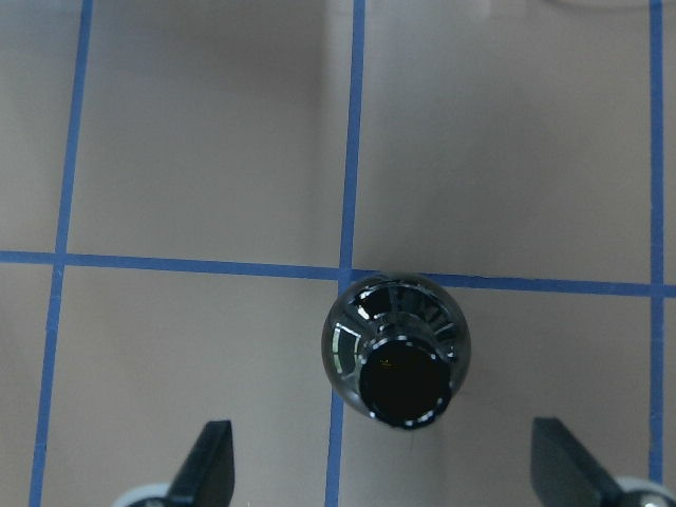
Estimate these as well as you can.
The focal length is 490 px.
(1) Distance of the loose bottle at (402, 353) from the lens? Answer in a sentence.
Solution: I'd say 13.5cm.
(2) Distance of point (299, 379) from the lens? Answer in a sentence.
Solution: I'd say 38.4cm.
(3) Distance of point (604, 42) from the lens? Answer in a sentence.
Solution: I'd say 39.3cm.
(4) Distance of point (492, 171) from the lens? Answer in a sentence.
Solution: I'd say 39.0cm.
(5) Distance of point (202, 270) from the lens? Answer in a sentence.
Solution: I'd say 39.6cm.
